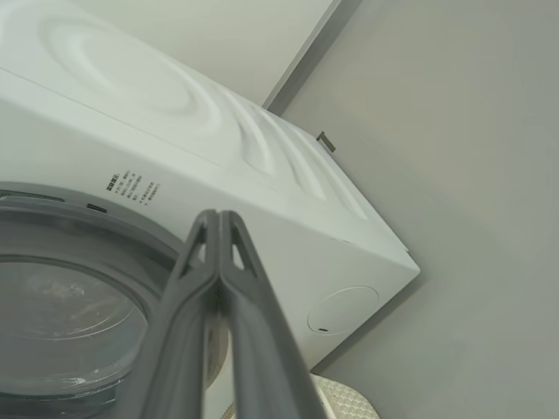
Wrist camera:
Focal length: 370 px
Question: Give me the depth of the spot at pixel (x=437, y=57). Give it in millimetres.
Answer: Approximately 607 mm.

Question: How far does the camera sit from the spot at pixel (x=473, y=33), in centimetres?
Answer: 57.3 cm or so.

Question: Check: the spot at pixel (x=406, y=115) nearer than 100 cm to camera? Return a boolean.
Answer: True

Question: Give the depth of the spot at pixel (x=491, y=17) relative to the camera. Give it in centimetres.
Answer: 56.1 cm, roughly.

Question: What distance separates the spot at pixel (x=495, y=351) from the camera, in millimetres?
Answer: Its depth is about 434 mm.

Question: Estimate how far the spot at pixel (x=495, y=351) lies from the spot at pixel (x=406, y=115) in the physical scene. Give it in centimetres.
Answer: Just about 34.0 cm.

